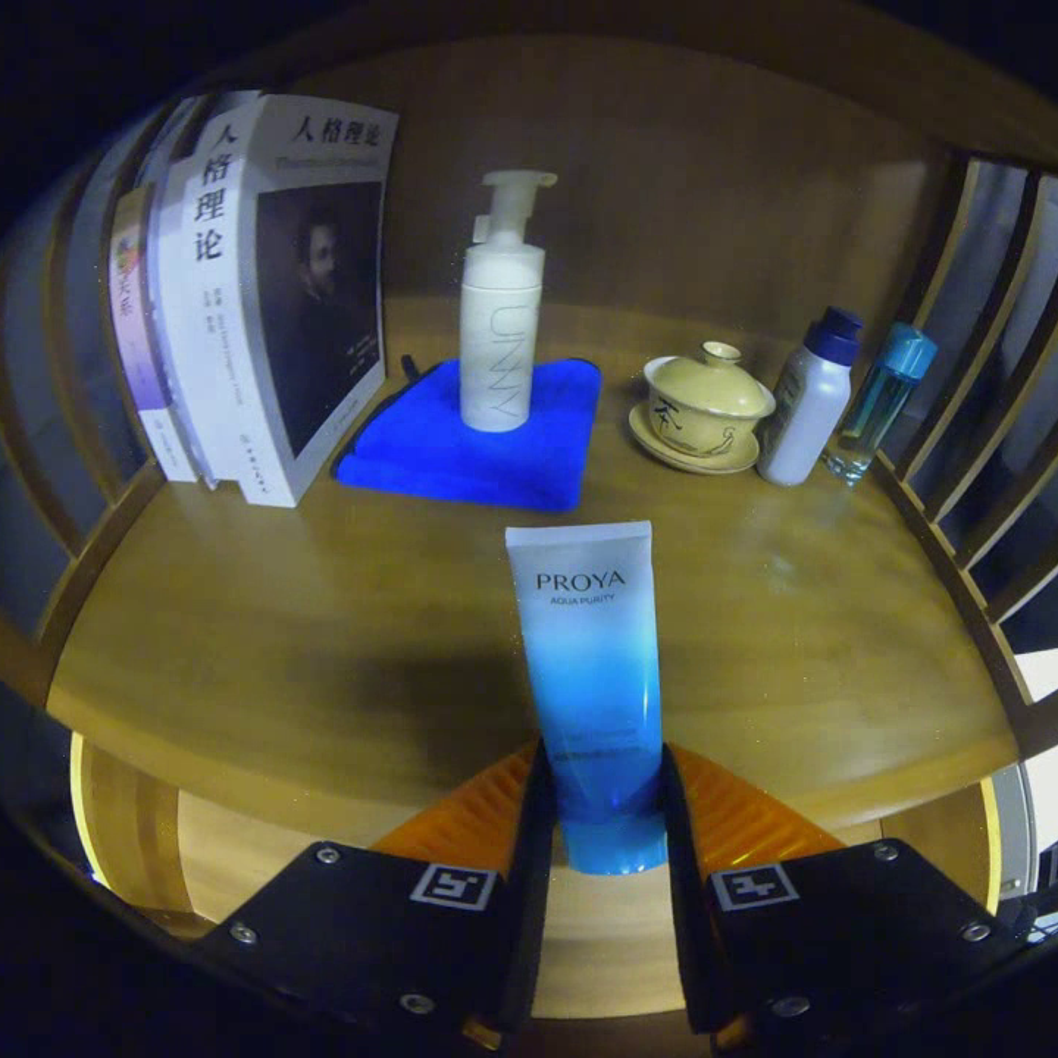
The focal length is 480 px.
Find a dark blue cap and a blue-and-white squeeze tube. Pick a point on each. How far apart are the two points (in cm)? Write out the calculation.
Dark blue cap: pixel (833, 335), depth: about 21.9 cm
Blue-and-white squeeze tube: pixel (589, 661), depth: about 11.9 cm
Offset in the image plane: about 21.2 cm
Depth offset = 21.9 - 11.9 = 10.0 cm
Straight-line distance = sqrt(offset in the image plane^2 + depth offset^2) = sqrt(21.2^2 + 10.0^2) = 23.4 cm
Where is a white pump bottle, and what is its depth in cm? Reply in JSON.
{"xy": [501, 316], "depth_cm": 21.3}
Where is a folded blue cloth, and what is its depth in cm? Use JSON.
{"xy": [482, 448], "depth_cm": 25.0}
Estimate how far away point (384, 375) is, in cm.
31.9
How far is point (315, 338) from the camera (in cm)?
20.4
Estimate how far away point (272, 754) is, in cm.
13.5
